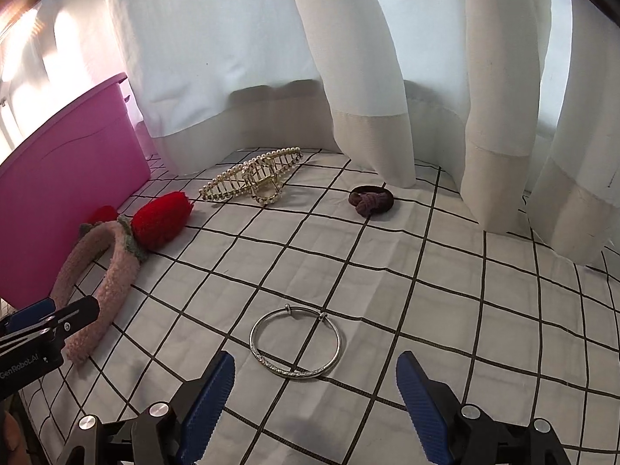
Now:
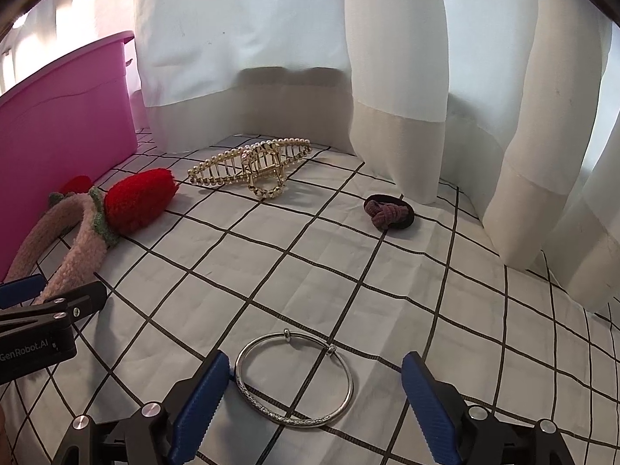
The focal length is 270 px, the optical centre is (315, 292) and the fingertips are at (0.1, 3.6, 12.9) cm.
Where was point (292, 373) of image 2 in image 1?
[294, 337]
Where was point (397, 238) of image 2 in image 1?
[378, 221]
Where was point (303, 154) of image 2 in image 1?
[296, 160]
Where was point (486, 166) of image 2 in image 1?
[456, 143]
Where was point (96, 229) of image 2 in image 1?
[129, 249]
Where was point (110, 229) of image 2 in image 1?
[140, 247]
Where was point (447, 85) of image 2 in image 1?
[401, 81]
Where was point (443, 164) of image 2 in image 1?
[417, 149]
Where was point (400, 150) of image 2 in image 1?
[374, 144]
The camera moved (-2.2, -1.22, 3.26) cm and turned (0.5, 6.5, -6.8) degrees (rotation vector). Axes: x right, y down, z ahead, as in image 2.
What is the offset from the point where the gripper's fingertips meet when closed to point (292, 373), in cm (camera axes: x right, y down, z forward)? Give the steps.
Same point in image 1: (294, 337)
Lens distortion: small
Corrected for the turn = (294, 337) rotated by (-0.5, -6.5, 6.8) degrees = (257, 335)
Parallax in y = 335 − 373 = -38 px
Pixels from centre = 335 − 292 = 43 px
Depth = (focal length × move down − pixels from centre × move ahead) / parallax = (270 × (-1.22) − 43 × 3.26) / (-38) = (-329.4 − 140.18) / (-38) = -469.58 / (-38) = 12.4 cm
Right of the camera = (x − centre x) × depth / focal length = (292 − 315) × 12.4 / 270 = -1.1 cm
Down from the camera = (y − centre y) × depth / focal length = (373 − 292) × 12.4 / 270 = 3.7 cm
From the fingertips = (right, down, depth) − fingertips = (-1.1, 3.7, 12.4) − (0.1, 3.6, 12.9) = (-1.2, 0.1, -0.5) cm
Is that point where the fingertips would close? yes
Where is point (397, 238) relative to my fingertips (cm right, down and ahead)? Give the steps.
Same point in image 1: (378, 221)
Lens distortion: small
Corrected for the turn = (378, 221) rotated by (-0.5, -6.5, 6.8) degrees = (354, 231)
Parallax in x = 354 − 397 = -43 px
Pixels from centre = 354 − 315 = 39 px
Depth = (focal length × move right − pixels from centre × move ahead) / parallax = (270 × (-2.2) − 39 × 3.26) / (-43) = (-594 − 127.14) / (-43) = -721.14 / (-43) = 16.8 cm
Right of the camera ≈ 5.3 cm
Down from the camera ≈ -3.6 cm
From the fingertips = (right, down, depth) − fingertips = (5.3, -3.6, 16.8) − (0.1, 3.6, 12.9) = (5.2, -7.2, 3.9) cm
Is that point where the fingertips would close? no
